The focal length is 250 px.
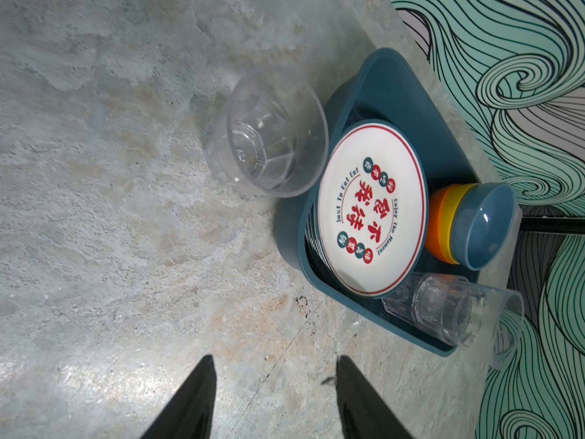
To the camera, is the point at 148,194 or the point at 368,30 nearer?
the point at 148,194

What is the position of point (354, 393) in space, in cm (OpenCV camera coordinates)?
(1.8, 4.9, 7.4)

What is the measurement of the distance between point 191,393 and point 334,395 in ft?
1.105

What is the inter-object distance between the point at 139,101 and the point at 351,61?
0.874 feet

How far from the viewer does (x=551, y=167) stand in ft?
1.934

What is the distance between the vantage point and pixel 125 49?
192 mm

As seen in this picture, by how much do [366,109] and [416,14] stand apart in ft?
0.661

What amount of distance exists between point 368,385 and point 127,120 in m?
0.233

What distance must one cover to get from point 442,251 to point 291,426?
0.298 meters

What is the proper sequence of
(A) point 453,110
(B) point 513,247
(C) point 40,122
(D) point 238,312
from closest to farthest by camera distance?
(C) point 40,122 < (D) point 238,312 < (A) point 453,110 < (B) point 513,247

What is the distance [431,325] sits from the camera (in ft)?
1.058

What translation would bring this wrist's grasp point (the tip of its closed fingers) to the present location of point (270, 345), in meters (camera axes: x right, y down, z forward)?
(-0.018, 0.082, 0.186)

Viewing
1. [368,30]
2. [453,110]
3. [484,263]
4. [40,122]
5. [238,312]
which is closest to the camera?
[40,122]

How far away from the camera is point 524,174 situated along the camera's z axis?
63.4 centimetres

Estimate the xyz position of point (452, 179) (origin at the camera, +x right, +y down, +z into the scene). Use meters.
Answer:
(0.247, -0.058, 0.403)

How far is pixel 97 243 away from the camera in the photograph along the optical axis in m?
0.184

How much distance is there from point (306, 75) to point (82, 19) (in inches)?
8.27

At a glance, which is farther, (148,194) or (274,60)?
(274,60)

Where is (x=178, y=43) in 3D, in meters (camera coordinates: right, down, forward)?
(-0.102, -0.146, 0.215)

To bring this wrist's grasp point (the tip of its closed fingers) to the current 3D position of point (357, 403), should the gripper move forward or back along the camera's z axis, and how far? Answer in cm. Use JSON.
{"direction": "back", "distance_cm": 2.1}

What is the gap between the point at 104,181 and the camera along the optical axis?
186 millimetres

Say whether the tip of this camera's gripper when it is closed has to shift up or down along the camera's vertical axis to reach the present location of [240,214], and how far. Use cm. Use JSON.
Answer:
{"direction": "up", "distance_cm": 5.7}

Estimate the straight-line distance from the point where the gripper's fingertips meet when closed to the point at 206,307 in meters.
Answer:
0.165

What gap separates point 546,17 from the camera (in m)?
0.374

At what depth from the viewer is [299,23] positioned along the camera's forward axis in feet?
0.945

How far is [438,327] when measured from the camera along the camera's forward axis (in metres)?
0.316
